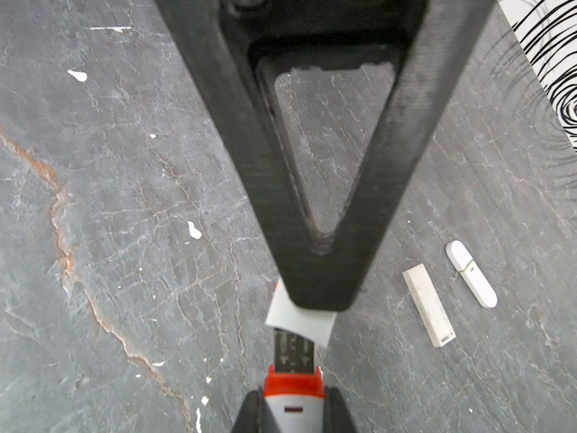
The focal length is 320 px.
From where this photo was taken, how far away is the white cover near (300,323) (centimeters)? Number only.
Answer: 8.4
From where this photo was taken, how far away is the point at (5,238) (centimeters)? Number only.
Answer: 16.0
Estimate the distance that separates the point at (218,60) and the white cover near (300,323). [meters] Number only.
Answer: 0.061
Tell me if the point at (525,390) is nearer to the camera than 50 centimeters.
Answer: Yes.
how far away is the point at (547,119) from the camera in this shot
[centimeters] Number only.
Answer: 43.1
